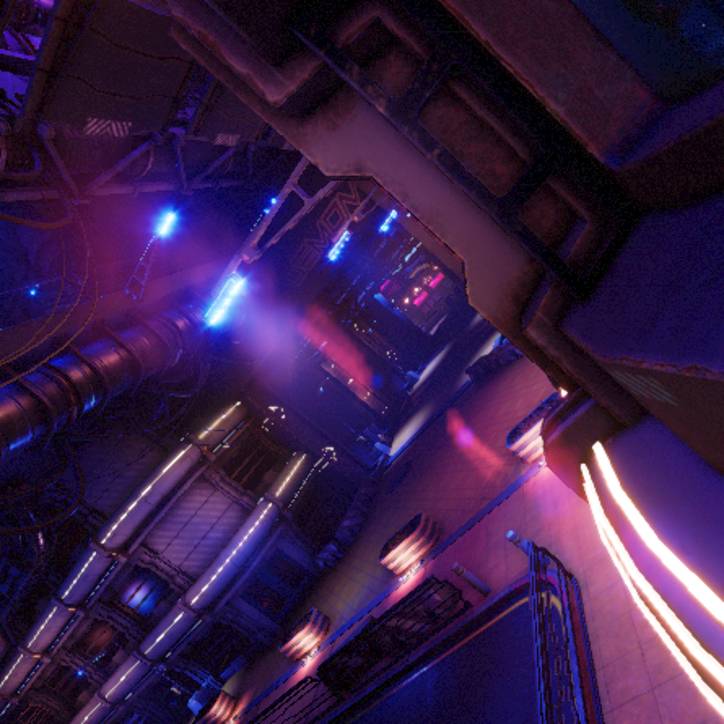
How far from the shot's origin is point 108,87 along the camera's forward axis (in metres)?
10.8

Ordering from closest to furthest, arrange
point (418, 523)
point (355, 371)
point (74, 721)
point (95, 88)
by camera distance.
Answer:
point (95, 88) < point (418, 523) < point (74, 721) < point (355, 371)

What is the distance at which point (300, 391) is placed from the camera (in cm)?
3468

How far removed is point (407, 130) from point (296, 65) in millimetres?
624

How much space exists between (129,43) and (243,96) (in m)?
9.59

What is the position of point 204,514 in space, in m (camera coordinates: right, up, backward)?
(-7.27, -7.28, -24.76)

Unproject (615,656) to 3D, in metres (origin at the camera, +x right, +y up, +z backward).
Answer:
(3.88, -4.51, -7.23)

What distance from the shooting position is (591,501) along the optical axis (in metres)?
2.57

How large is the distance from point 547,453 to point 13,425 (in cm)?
1361

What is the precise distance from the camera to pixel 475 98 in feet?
7.43

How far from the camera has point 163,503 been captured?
2400 cm

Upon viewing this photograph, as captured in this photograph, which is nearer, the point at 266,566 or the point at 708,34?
the point at 708,34

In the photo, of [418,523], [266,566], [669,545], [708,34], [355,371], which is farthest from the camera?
[355,371]

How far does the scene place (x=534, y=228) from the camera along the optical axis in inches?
107

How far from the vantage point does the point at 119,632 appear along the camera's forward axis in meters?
27.5

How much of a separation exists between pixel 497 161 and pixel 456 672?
11307 millimetres

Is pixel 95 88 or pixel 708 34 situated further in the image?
pixel 95 88

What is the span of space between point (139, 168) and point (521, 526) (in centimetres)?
1480

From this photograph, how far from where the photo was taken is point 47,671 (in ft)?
98.3

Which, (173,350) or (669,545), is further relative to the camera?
(173,350)

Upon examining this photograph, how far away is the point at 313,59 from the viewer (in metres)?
2.37

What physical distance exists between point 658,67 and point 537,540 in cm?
1130

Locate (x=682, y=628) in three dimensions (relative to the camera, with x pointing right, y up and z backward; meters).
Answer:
(1.02, -0.85, -1.49)
